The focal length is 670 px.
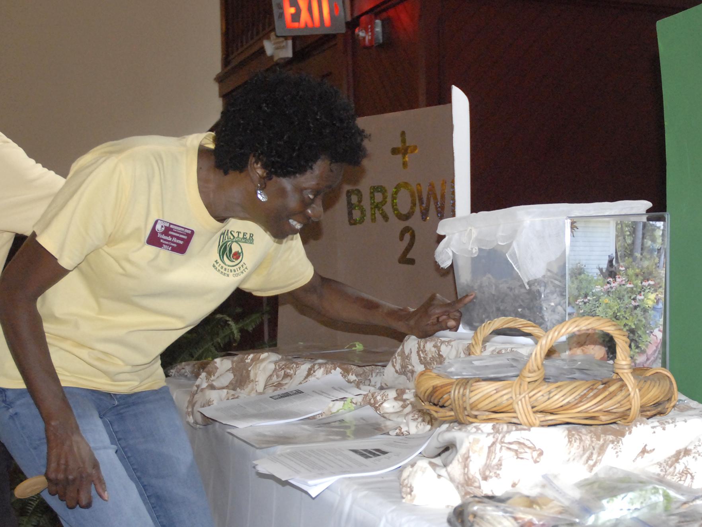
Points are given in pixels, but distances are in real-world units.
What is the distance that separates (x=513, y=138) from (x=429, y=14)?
0.64 meters

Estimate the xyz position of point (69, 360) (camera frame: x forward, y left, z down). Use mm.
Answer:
(1188, 496, 171)

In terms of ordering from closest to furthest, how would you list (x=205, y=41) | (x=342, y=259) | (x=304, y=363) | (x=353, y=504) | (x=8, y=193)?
(x=353, y=504), (x=8, y=193), (x=304, y=363), (x=342, y=259), (x=205, y=41)

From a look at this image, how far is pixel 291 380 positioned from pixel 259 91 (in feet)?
2.19

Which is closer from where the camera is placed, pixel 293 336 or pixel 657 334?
pixel 657 334

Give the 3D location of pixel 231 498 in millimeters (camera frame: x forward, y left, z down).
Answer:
(1314, 233, 458)

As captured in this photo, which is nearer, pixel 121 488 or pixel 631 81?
pixel 121 488

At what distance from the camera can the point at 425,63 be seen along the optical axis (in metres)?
2.83

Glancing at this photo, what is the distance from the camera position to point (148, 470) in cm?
124

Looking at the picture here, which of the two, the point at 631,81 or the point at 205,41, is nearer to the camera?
the point at 631,81

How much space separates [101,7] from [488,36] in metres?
3.21

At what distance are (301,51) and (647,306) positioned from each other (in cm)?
305

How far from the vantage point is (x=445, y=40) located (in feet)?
9.32

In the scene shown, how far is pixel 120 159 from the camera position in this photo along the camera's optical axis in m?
1.10

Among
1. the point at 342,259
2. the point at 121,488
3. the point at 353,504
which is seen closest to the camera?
the point at 353,504

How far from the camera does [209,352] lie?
10.9 feet

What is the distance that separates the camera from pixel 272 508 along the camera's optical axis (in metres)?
1.13

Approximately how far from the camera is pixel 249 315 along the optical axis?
11.7 feet

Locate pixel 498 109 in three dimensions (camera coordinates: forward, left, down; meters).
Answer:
(2.92, -0.64, -0.67)

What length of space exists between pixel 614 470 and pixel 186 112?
4.77 metres

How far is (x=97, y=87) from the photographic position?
489 centimetres

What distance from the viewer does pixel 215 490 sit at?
4.60 ft

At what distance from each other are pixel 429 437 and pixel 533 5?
249 centimetres
